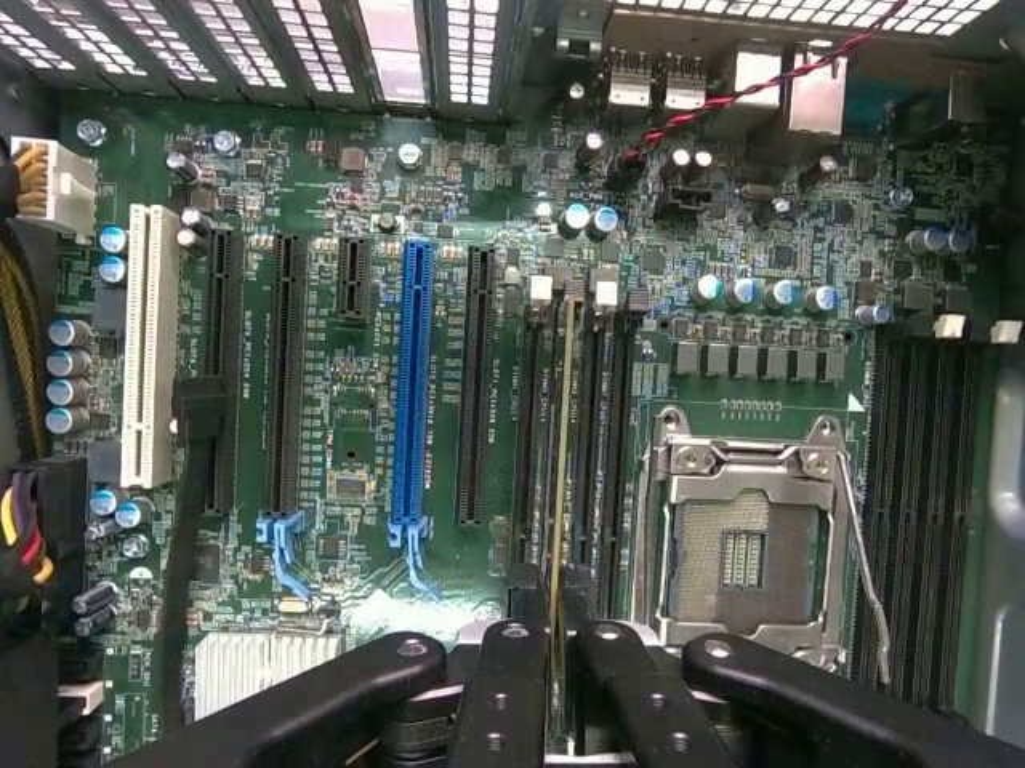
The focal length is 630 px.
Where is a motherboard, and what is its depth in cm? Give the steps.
Position in the image: (497, 344)
Edges: (53, 425), (871, 431)
Size in the image = sqrt((871 - 53)^2 + (431 - 425)^2) = 818 px
True size ≈ 27.1 cm
Distance = focal length * true size / size in the image = 630 * 27.1 / 818 = 20.9 cm
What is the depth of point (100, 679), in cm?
20.5
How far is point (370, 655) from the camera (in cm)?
9.8
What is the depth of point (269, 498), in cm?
20.0
